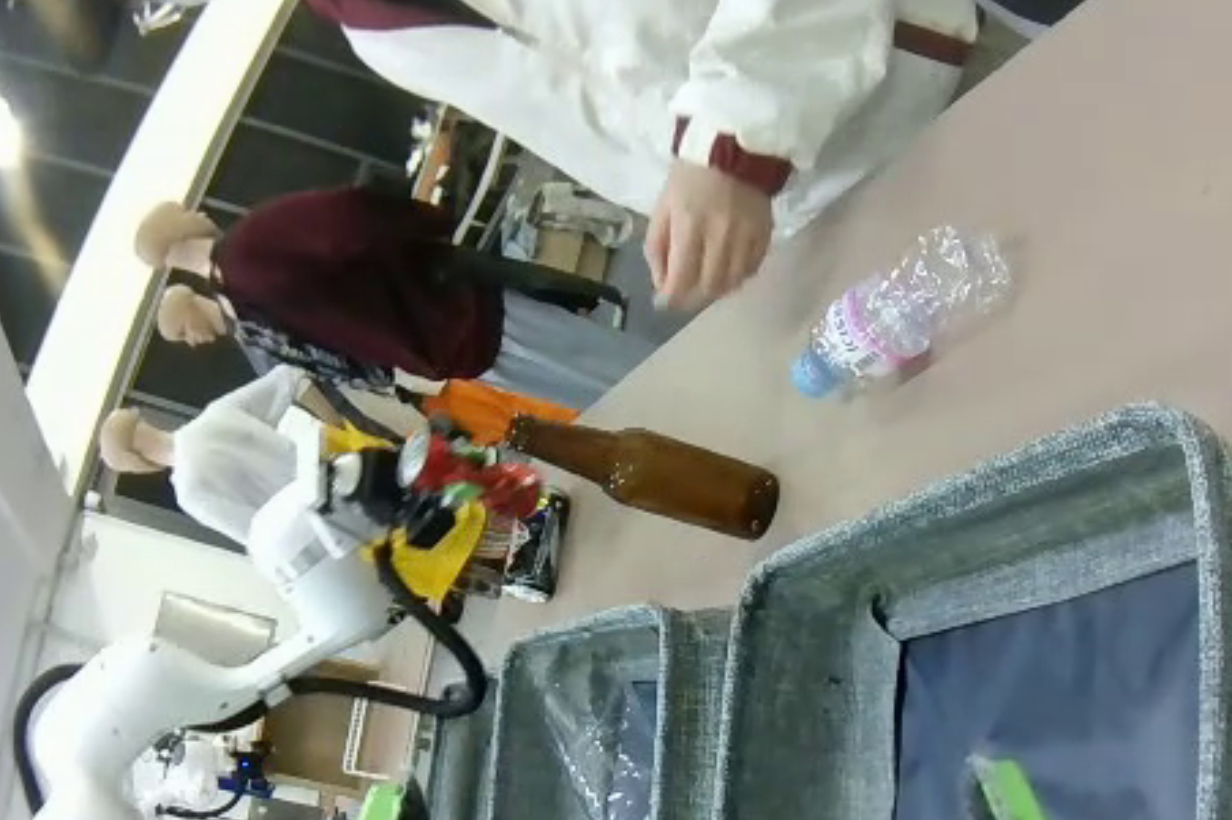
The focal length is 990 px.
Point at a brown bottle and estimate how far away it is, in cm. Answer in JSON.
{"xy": [658, 475], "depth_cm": 66.3}
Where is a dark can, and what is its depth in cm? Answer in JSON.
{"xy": [532, 570], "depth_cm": 110.5}
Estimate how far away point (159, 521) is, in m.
5.78
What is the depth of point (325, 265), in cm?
218.9
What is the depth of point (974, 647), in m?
0.47
